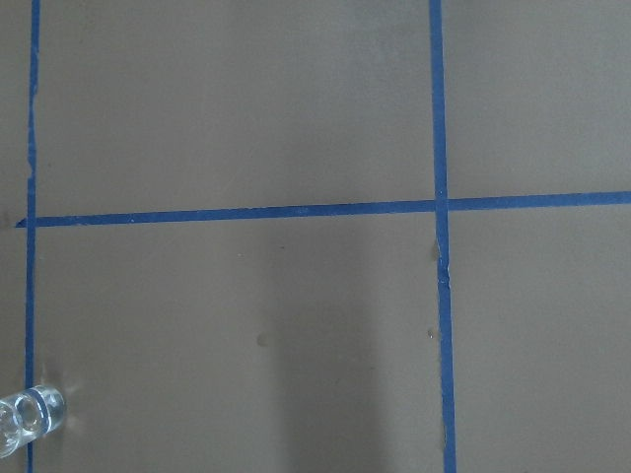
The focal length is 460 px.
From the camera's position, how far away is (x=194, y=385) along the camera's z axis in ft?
1.390

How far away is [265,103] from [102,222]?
0.198 meters

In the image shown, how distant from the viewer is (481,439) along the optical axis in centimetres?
37.8

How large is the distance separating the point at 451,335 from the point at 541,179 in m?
0.151

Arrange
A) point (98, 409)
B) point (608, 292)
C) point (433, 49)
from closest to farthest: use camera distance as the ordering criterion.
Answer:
point (608, 292), point (433, 49), point (98, 409)

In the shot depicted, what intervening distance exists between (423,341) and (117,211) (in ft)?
1.024

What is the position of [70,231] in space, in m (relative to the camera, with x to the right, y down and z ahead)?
(-0.245, -0.004, 0.453)

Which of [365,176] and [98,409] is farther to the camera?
[98,409]

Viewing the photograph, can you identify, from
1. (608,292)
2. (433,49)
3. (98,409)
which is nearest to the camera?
(608,292)

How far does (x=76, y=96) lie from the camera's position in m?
0.458

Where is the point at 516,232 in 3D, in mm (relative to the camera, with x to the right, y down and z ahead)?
(167, -2, 381)

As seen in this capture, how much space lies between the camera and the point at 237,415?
1.363 feet

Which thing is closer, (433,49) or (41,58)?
(433,49)

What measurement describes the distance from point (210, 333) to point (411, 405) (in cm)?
19.1

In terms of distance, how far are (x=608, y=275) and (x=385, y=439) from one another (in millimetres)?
228

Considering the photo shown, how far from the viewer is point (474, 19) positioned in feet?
1.292

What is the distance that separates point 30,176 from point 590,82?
1.739 ft

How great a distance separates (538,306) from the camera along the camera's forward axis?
1.231 ft

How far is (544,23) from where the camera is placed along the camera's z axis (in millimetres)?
384

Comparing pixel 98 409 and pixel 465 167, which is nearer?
pixel 465 167

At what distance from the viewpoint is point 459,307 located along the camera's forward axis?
0.386 metres

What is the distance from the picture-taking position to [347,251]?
40.4 centimetres

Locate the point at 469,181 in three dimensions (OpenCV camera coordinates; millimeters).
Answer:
(131, -45, 389)
